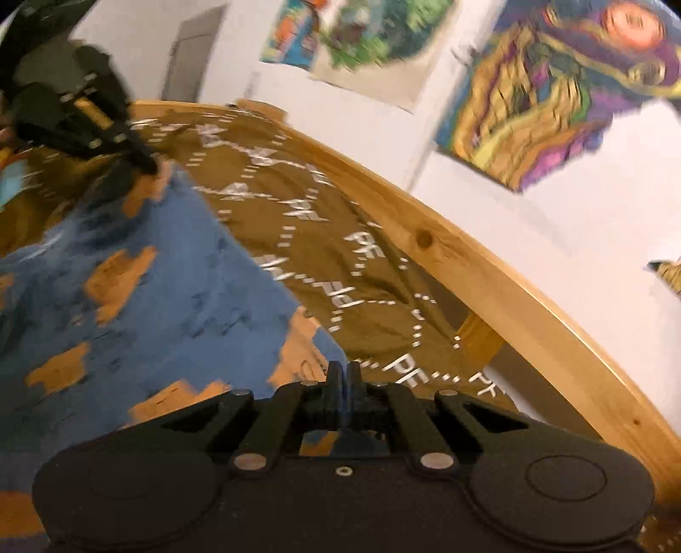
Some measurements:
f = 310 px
Which of these two is further from the camera: the surface at (541, 473), the surface at (547, 184)?
surface at (547, 184)
At what distance from the camera does the surface at (181, 80) appear? Report lengths in centimeters. Just the number.
114.2
Compute the depth of the surface at (474, 249) in camera coordinates. Report lengths in centimeters. Just the number.
29.8
From the viewpoint of this shot, is the surface at (422, 337) under 60 cm away? Reply YES or NO.
YES
Which is at less depth: the surface at (124, 93) or the surface at (434, 197)?
surface at (124, 93)
Give an estimate of the distance between the surface at (181, 80) and the surface at (474, 249). Report lengths in centimeters. Just the number.
160.6
How much distance lies between the surface at (124, 93) and the surface at (434, 197), point to point? Report lengths in centimeters. Just the number.
38.0
Calculate the distance from the surface at (541, 473) to the surface at (422, 337). Report lengths in centimeters. Just the number.
24.3
